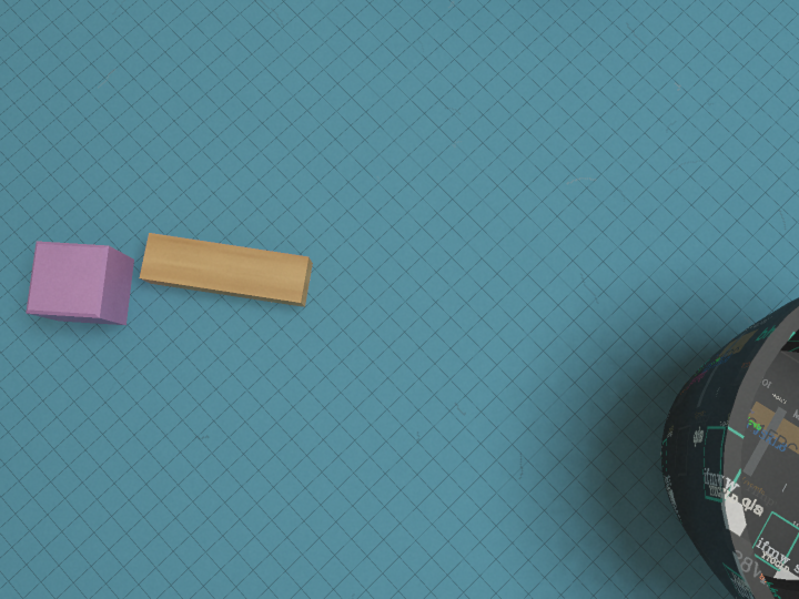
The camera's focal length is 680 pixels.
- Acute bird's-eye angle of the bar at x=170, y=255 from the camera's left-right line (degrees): 9
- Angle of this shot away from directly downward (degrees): 8
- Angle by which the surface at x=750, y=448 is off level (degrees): 0
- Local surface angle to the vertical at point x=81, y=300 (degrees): 90
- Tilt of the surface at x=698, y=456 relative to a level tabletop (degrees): 82
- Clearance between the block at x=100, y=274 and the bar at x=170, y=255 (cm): 0.7
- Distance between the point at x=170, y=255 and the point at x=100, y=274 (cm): 2.7
